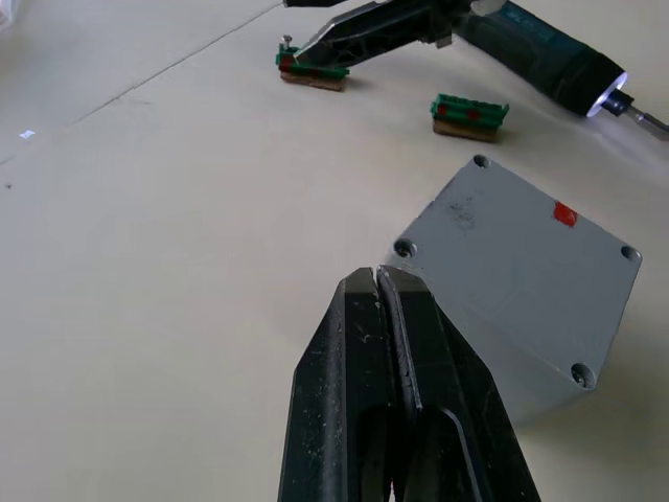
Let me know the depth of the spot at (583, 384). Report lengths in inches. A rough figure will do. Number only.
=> 5
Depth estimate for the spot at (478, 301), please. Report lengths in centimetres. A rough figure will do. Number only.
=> 13
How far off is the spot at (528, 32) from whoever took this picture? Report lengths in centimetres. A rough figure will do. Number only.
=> 30
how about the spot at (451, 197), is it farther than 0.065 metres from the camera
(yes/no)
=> yes
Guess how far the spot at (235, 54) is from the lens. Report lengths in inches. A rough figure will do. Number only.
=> 11
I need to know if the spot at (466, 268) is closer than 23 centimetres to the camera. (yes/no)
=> yes
